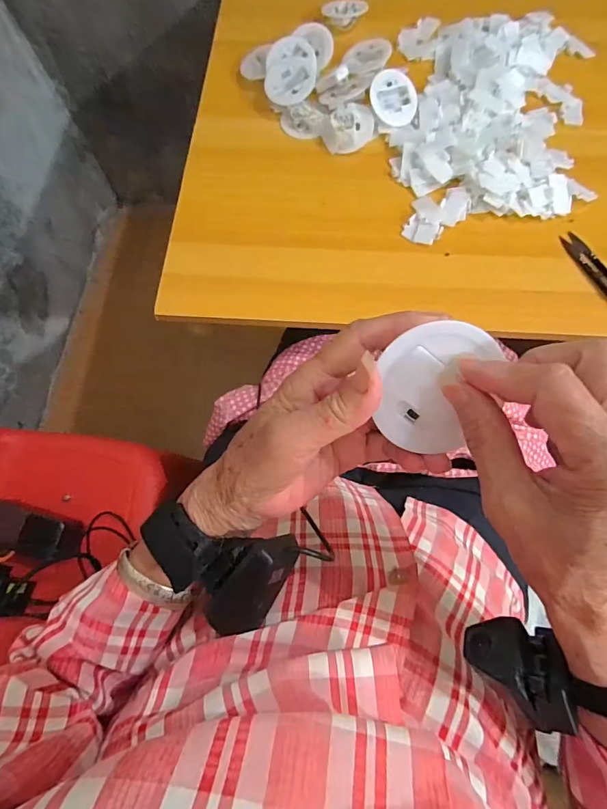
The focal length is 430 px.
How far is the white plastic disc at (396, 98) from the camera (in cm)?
56.1
